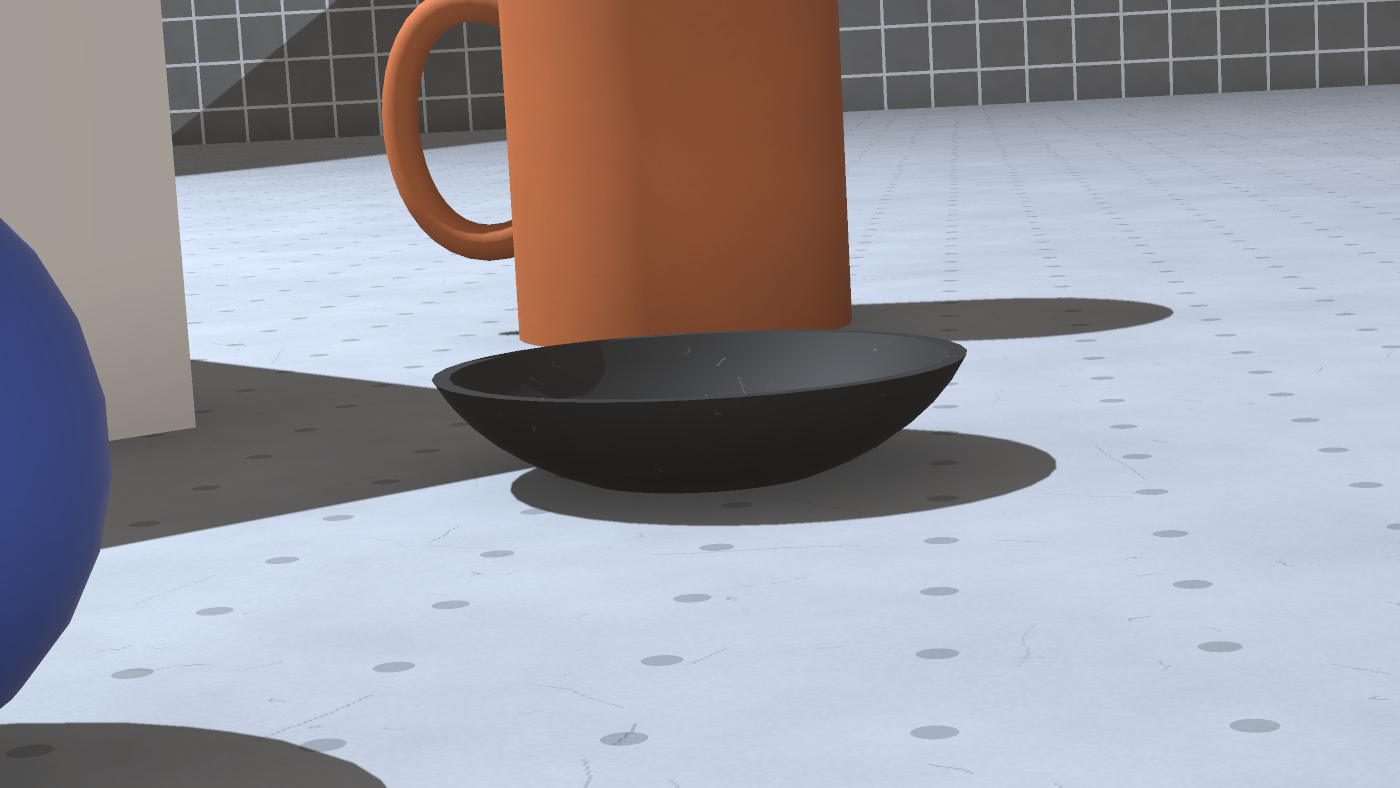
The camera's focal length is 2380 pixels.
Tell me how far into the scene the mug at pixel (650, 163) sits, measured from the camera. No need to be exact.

Approximately 594 mm

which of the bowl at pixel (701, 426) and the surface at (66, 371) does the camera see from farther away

The bowl at pixel (701, 426)

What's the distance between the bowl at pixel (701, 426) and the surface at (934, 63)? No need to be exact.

Approximately 2659 mm

